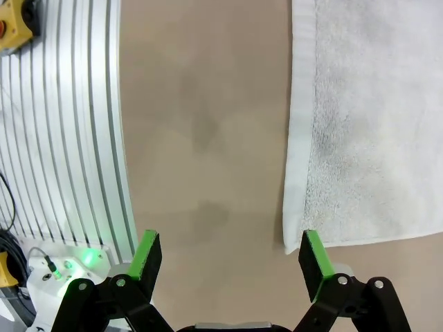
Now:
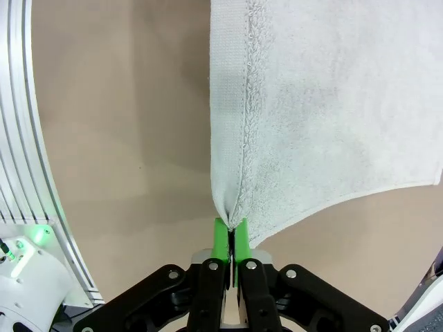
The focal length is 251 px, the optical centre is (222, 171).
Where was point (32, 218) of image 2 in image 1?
[84, 242]
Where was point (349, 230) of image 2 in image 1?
[401, 273]
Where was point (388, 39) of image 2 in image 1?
out of view
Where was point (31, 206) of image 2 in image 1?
[85, 230]
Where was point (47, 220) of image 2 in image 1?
[101, 245]
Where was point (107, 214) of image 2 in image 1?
[186, 254]
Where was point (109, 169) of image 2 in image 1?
[196, 214]
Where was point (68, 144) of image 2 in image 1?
[156, 186]
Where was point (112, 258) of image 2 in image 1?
[181, 293]
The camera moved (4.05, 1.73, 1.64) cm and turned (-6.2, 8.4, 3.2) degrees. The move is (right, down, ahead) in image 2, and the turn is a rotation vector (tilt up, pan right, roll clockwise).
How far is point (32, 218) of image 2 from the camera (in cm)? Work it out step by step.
In image 1: (84, 242)
Lens distortion: too large to triangulate
Depth by eye: about 35.1 cm
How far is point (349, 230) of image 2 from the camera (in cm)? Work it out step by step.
In image 1: (401, 273)
Lens distortion: too large to triangulate
Depth by eye: about 25.8 cm
